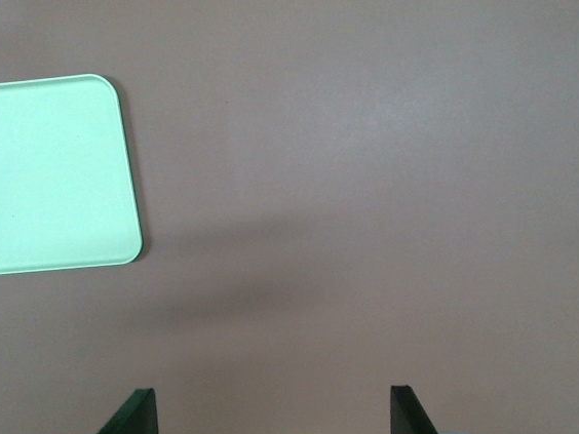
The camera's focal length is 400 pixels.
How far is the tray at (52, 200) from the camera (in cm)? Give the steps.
True size: about 26.9 cm
Edges: (41, 79), (56, 268)
Size in pixels = sqrt((56 - 41)^2 + (268 - 79)^2) = 190 px
Distance = focal length * true size / size in pixels = 400 * 26.9 / 190 = 56.6 cm
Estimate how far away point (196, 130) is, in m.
0.552
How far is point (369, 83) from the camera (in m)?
0.531
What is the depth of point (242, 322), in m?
0.605
